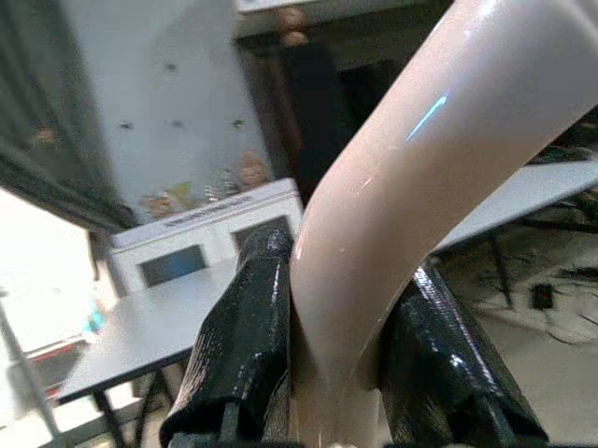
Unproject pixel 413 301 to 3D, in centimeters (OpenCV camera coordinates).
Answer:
(1.9, 1.4, 6.3)

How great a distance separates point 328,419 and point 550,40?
0.084 metres

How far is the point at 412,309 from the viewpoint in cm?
6.2

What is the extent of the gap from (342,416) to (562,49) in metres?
0.082

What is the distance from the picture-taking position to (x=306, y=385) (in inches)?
2.73

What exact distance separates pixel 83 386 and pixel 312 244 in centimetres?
85.0

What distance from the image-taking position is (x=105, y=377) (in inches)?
29.29

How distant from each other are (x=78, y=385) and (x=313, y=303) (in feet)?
2.823

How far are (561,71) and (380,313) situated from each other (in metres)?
0.058

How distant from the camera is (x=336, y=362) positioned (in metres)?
0.066

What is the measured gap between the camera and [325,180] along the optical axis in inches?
2.74

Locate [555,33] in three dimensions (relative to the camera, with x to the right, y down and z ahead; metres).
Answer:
(0.048, -0.035, 0.070)

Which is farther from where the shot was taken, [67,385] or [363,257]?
[67,385]

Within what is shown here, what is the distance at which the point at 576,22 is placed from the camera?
6.9 centimetres

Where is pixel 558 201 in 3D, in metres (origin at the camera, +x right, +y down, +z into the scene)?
(0.627, -0.047, 0.903)

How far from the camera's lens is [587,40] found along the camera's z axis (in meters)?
0.069

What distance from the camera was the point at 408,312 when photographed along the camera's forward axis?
0.204 feet

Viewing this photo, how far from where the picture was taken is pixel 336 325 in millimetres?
64
